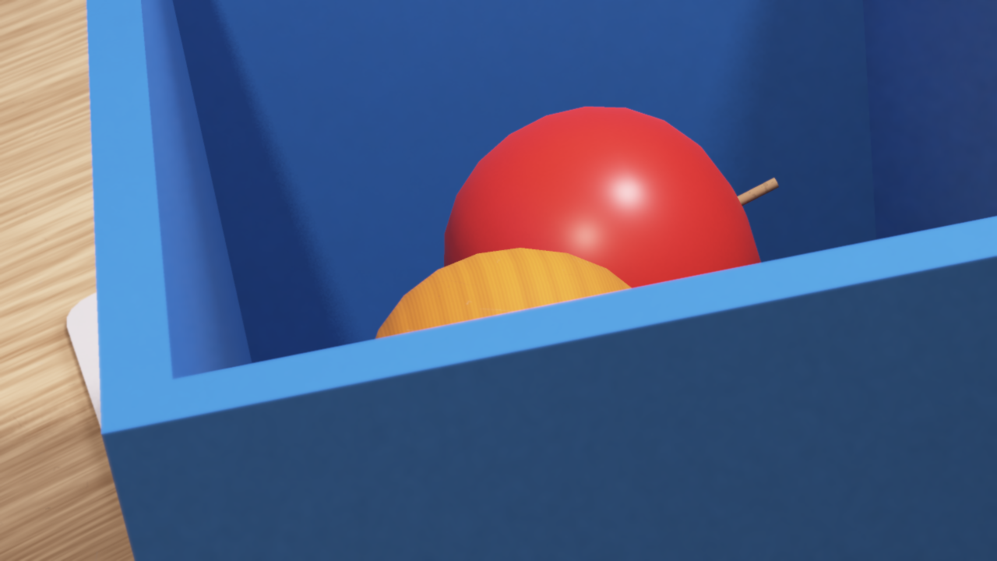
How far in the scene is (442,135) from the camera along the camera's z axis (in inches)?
25.30

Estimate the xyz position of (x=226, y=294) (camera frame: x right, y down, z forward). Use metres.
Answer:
(-0.066, 0.003, 0.586)

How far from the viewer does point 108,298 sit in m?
0.362

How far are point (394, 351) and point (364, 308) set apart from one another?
0.327 meters

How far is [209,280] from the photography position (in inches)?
20.24

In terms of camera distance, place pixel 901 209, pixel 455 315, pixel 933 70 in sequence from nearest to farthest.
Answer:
pixel 455 315
pixel 933 70
pixel 901 209

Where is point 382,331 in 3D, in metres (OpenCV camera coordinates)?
(-0.022, 0.010, 0.453)

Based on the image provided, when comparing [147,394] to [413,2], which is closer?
[147,394]

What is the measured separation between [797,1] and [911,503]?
301 mm

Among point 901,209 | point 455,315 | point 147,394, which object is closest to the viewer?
point 147,394

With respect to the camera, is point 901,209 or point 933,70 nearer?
point 933,70

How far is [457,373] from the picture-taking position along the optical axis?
335mm

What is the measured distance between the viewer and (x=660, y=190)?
53.2cm

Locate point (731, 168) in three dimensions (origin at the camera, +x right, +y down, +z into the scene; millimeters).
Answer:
(64, -31, 662)

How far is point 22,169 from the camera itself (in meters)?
0.898

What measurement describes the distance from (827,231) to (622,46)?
86mm

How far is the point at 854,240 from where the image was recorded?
2.231 feet

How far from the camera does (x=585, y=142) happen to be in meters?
0.539

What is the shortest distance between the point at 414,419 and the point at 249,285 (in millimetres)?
323

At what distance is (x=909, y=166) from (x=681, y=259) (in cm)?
12.3

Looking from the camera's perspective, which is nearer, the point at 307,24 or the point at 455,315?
the point at 455,315

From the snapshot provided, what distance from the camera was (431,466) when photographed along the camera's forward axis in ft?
1.123

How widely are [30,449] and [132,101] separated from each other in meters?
0.336
